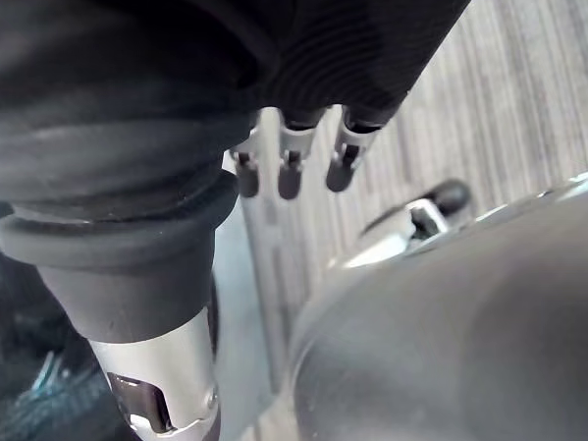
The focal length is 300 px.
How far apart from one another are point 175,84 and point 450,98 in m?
0.667

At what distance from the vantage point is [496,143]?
0.559 metres

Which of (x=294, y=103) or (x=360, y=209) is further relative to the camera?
(x=360, y=209)

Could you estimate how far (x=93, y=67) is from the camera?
3.4cm

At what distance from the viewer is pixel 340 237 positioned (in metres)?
0.662

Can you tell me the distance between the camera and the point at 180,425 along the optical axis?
7.7 cm

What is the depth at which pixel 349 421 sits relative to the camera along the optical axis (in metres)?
0.148

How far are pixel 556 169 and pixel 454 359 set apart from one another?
56.3 centimetres

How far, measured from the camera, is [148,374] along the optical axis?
2.52 inches

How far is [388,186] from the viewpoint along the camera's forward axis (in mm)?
627

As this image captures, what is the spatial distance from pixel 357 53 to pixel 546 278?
12.6 cm

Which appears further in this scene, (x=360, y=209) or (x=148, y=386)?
(x=360, y=209)

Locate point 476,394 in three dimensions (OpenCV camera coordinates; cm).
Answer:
(7.3, 7.0, 11.8)

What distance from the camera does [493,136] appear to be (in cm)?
56.2

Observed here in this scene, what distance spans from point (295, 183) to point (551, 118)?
598mm

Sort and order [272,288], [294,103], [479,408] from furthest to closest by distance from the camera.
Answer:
[272,288] > [479,408] > [294,103]

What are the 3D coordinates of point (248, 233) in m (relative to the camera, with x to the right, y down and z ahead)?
(-0.107, 0.031, 0.694)

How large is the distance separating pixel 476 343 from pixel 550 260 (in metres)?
0.047

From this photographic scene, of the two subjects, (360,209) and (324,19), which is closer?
(324,19)

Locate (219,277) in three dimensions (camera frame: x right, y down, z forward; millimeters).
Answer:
(-136, 104, 527)

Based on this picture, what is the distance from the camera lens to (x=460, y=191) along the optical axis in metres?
0.577

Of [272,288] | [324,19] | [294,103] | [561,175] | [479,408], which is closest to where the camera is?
[324,19]

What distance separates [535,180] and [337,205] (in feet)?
1.148
